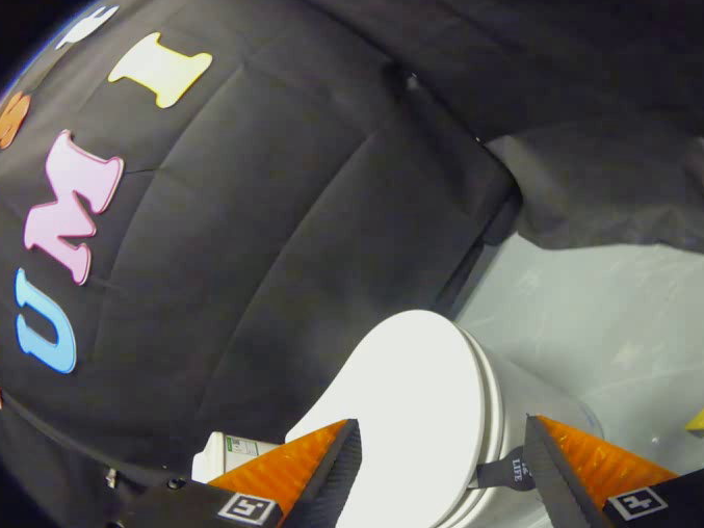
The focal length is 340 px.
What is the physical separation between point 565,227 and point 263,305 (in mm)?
812

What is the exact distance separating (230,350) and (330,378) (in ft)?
1.00

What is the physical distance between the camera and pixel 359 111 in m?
0.68

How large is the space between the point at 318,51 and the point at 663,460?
3.784ft

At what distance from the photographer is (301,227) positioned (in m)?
0.76

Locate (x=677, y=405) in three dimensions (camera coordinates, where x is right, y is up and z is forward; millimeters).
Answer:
(551, -284, 336)

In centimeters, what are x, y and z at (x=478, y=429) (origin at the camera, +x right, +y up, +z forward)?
(9.8, -15.8, 23.6)

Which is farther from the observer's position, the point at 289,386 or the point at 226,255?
the point at 289,386

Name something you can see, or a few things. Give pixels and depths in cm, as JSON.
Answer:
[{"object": "white tank", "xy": [228, 453], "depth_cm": 51.4}]

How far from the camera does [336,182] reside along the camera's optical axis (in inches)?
28.90

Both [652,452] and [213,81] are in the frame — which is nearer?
[652,452]

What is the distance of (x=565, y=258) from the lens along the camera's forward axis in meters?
0.75

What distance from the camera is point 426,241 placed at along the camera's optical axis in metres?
0.84

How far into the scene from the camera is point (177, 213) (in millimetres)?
682

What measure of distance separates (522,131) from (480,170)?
0.17 m

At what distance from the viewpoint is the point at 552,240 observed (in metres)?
0.83

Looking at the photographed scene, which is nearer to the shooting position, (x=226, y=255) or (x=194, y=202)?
(x=194, y=202)

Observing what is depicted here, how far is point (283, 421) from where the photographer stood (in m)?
0.97
